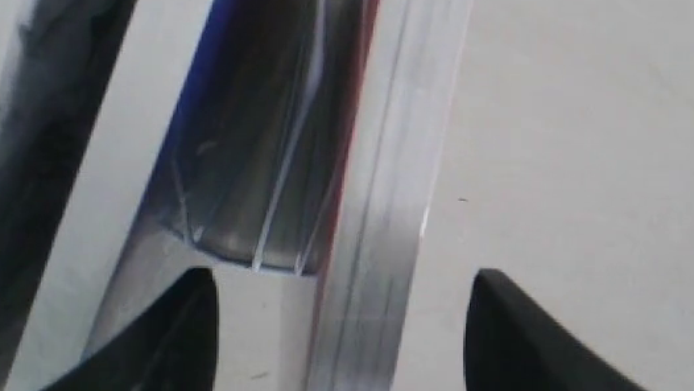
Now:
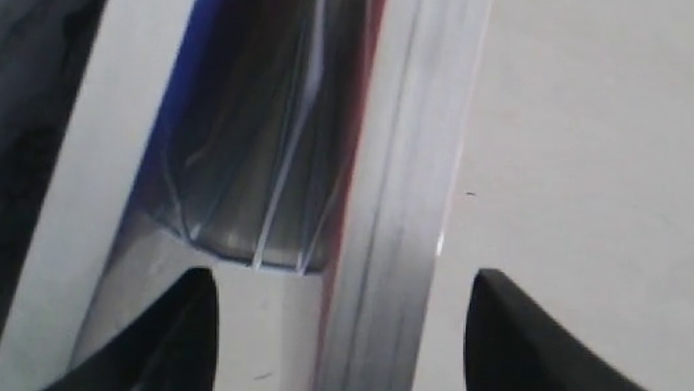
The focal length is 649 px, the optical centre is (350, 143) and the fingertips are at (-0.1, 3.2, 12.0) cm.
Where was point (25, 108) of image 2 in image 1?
[56, 98]
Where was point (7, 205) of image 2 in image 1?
[37, 184]
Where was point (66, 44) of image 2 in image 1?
[92, 43]
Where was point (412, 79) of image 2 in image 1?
[399, 84]
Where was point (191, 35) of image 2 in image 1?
[207, 37]
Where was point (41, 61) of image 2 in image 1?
[71, 57]
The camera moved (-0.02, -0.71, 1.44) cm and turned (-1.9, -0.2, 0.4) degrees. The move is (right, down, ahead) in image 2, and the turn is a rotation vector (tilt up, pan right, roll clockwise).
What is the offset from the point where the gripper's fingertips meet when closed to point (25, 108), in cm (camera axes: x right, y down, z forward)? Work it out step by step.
Match in image 1: (56, 98)
Lens distortion: small
With the camera's turn undone = (56, 98) rotated by (1.9, 0.2, -0.4) degrees = (58, 78)
Parallax in x = 58 - 25 = 33 px
Pixels from centre = 58 - 350 = -292 px
Depth = (focal length * move right - pixels from centre * move ahead) / parallax = (649 * (-0.02) - (-292) * 1.44) / 33 = (-12.98 - (-420.48)) / 33 = 407.5 / 33 = 12.3 cm
Right of the camera = (x - centre x) * depth / focal length = (25 - 350) * 12.3 / 649 = -6.2 cm
Down from the camera = (y - centre y) * depth / focal length = (108 - 143) * 12.3 / 649 = -0.7 cm
From the fingertips = (right, down, depth) - fingertips = (-6.2, -0.7, 12.3) - (-0.1, 3.2, 12.0) = (-6.1, -3.9, 0.3) cm
Between the fingers? no
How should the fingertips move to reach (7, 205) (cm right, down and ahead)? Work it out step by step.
Match in image 1: (37, 184)
Lens distortion: small
With the camera's turn undone = (37, 184) rotated by (1.9, 0.2, -0.4) degrees = (41, 165)
Parallax in y = 165 - 205 = -40 px
Pixels from centre = 165 - 143 = 22 px
Depth = (focal length * move down - pixels from centre * move ahead) / parallax = (649 * (-0.71) - 22 * 1.44) / (-40) = (-460.79 - 31.68) / (-40) = -492.47 / (-40) = 12.3 cm
Right of the camera = (x - centre x) * depth / focal length = (7 - 350) * 12.3 / 649 = -6.5 cm
Down from the camera = (y - centre y) * depth / focal length = (205 - 143) * 12.3 / 649 = 1.2 cm
From the fingertips = (right, down, depth) - fingertips = (-6.5, 1.2, 12.3) - (-0.1, 3.2, 12.0) = (-6.4, -2.0, 0.3) cm
Between the fingers? no
